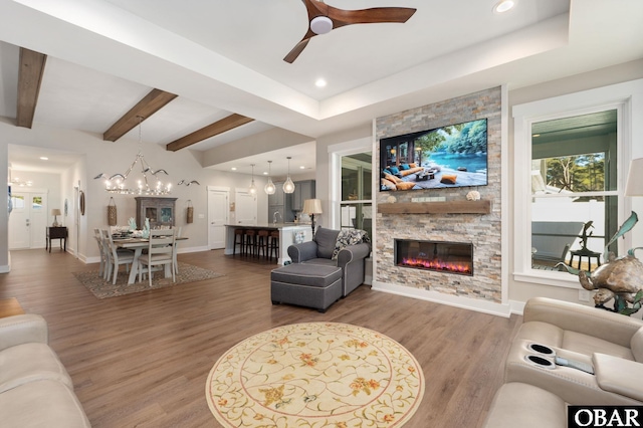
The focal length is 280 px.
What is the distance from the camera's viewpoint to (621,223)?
2959 mm

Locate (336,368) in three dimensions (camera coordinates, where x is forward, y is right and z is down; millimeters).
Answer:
(2252, 117, 1233)

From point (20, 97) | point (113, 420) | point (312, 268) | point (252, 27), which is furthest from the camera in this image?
point (20, 97)

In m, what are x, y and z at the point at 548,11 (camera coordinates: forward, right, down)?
(2.61, 2.10, -1.87)

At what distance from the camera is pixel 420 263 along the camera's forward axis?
166 inches

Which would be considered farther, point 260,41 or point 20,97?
point 20,97

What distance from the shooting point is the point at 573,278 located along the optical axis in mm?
3172

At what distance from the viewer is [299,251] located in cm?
432

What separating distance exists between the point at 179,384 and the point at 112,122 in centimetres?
657

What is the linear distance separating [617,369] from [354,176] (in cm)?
449

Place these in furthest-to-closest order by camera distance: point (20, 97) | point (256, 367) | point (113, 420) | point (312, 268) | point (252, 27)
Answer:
1. point (20, 97)
2. point (312, 268)
3. point (252, 27)
4. point (256, 367)
5. point (113, 420)

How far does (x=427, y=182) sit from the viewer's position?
13.1 ft

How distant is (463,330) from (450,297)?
2.83 feet

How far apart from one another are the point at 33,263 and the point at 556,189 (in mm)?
10644

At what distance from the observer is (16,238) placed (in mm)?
9695

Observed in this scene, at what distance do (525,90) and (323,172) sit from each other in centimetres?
333

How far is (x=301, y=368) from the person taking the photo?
88.5 inches

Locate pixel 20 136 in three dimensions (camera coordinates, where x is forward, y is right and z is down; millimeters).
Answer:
(6199, -6625, -1714)

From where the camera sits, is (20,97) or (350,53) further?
(20,97)

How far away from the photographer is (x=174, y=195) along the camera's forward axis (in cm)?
866

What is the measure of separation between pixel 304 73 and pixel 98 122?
5.44m

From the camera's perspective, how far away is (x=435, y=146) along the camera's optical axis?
12.8 ft
